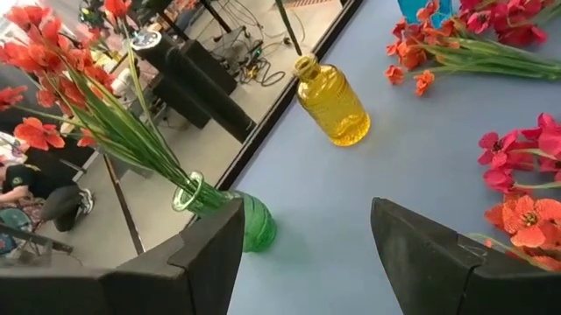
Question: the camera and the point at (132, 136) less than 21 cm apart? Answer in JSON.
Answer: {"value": false}

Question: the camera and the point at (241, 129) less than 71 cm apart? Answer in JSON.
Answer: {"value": false}

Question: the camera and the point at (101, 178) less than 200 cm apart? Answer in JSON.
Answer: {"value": false}

